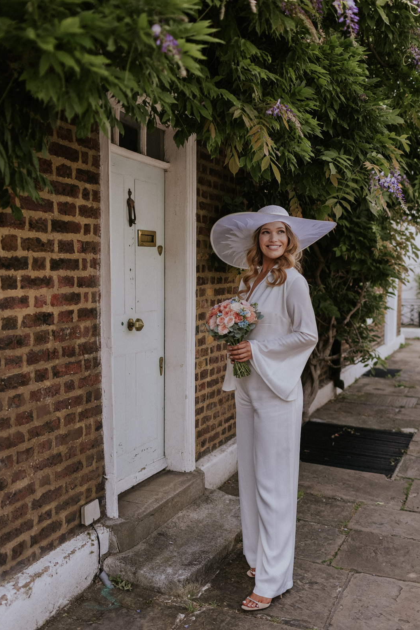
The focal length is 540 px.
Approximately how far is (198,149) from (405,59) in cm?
199

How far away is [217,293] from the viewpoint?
4.64 metres

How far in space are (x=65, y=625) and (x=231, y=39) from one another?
3.03m

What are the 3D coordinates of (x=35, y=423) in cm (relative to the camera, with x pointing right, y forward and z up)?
(-89, 274, -55)

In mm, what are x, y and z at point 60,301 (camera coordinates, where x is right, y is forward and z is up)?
(-804, 2890, 75)

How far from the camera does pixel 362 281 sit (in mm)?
6278

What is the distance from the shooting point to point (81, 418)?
309 centimetres

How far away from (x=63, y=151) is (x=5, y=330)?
3.34ft

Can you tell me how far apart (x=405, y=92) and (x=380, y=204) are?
1259 millimetres

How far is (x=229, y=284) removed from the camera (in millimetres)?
4859

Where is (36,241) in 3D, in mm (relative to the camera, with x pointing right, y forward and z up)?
(-873, 2694, 370)

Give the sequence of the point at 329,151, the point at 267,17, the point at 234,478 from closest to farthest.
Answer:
1. the point at 267,17
2. the point at 329,151
3. the point at 234,478

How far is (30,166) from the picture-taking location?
2.21m

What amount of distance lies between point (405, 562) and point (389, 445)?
2.58 metres

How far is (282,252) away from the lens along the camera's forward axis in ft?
10.1

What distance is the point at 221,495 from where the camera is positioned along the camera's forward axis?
4.20 meters

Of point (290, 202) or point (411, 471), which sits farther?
point (411, 471)

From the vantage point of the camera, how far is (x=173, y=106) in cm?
288

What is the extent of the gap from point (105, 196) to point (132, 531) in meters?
2.07

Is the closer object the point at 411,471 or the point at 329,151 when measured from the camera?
the point at 329,151

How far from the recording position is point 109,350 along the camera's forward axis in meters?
3.20

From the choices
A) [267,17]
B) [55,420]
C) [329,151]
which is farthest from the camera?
[329,151]
